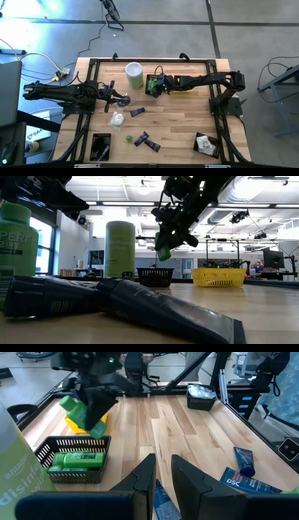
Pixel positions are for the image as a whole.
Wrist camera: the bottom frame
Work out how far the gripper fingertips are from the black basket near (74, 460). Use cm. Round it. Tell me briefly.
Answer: Roughly 26 cm.
